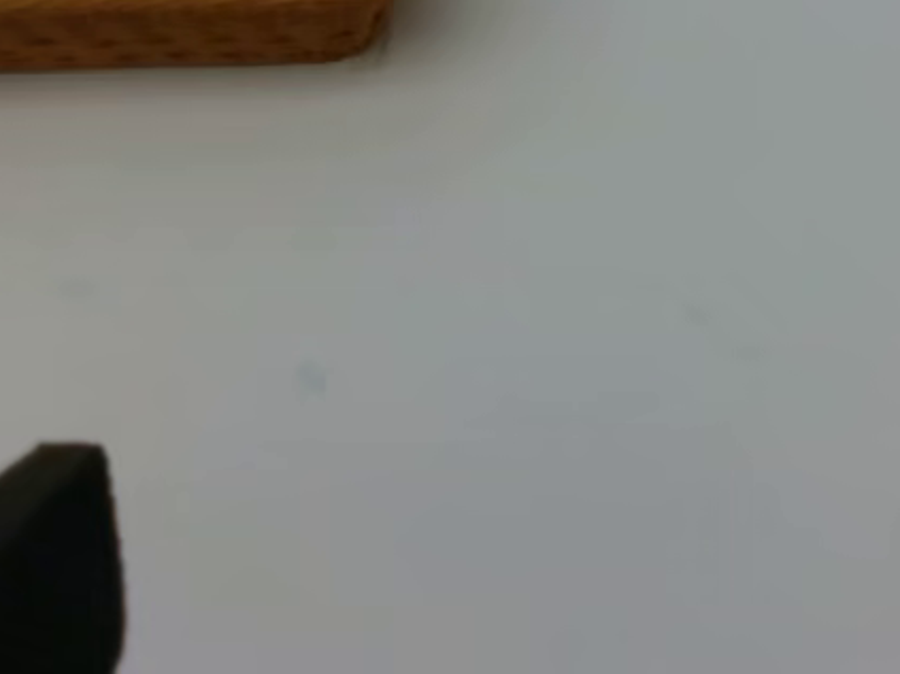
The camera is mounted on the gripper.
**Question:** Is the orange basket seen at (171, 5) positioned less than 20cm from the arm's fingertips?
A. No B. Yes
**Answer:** A

